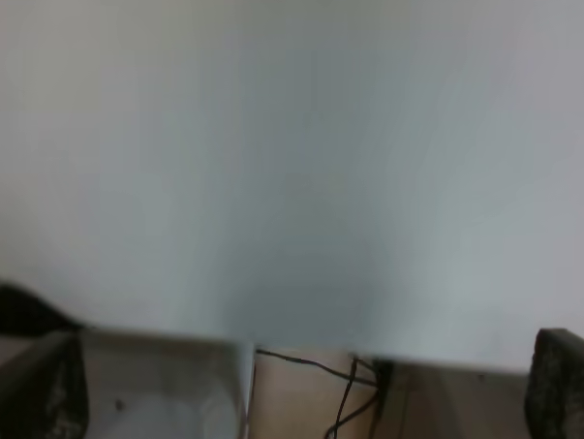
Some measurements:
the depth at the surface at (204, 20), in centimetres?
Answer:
Roughly 28.8cm
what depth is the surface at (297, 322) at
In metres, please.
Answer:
Roughly 0.323m
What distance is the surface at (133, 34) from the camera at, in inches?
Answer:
Roughly 11.4in
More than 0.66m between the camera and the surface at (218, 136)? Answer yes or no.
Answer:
No
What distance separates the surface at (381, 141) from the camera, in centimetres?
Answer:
Roughly 29.8cm
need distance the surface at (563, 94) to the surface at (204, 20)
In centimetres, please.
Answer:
Roughly 17.8cm
